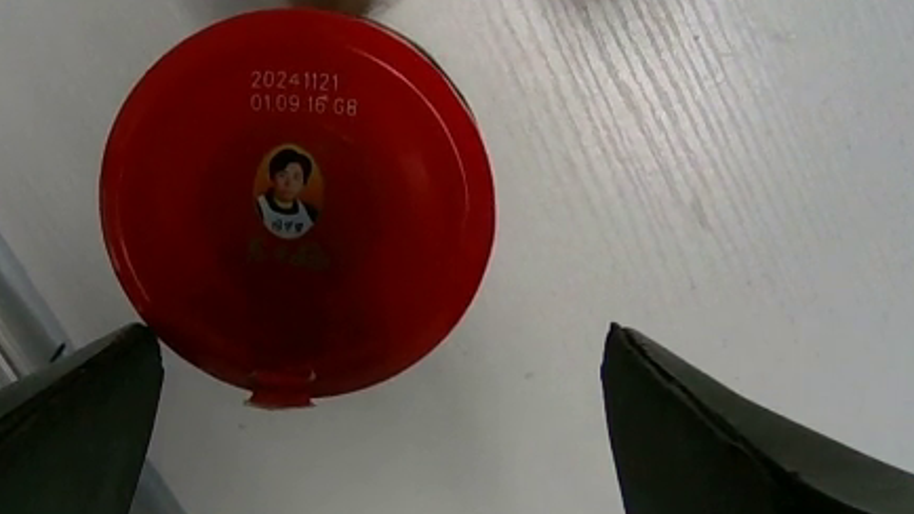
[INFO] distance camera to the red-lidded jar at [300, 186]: 5.5 inches
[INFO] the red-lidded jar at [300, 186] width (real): 2.6 inches
